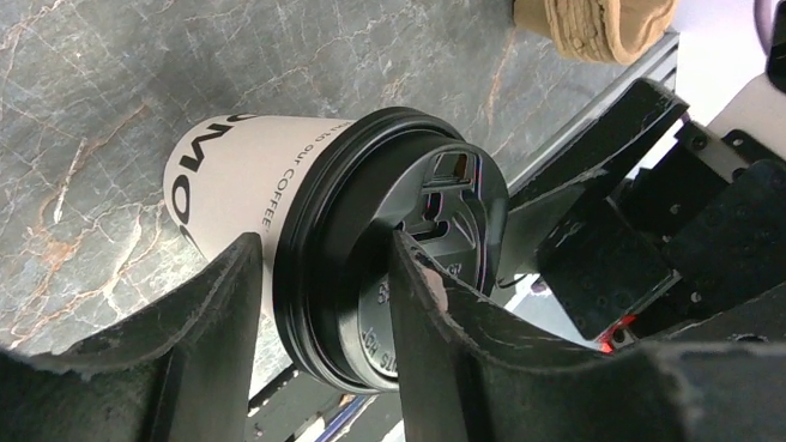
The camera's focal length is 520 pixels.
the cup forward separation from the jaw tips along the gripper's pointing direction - 0.007 metres
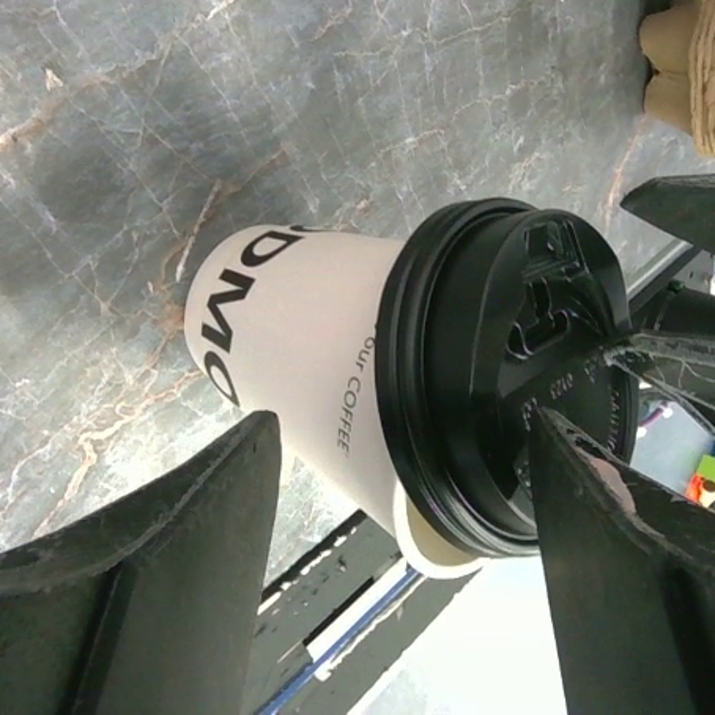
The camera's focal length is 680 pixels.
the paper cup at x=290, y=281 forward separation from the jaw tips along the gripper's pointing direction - 0.046 metres
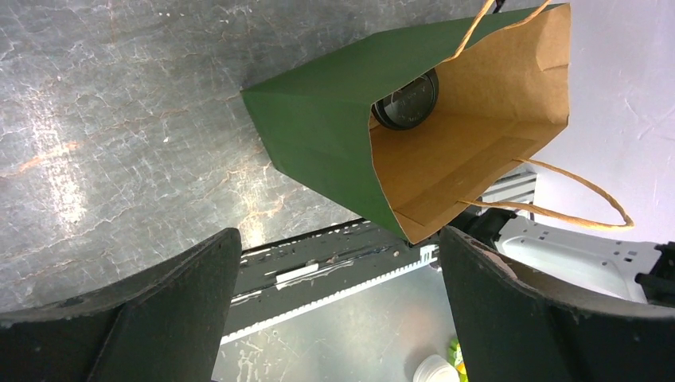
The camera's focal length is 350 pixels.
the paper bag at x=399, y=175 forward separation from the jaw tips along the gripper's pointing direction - 0.152 metres
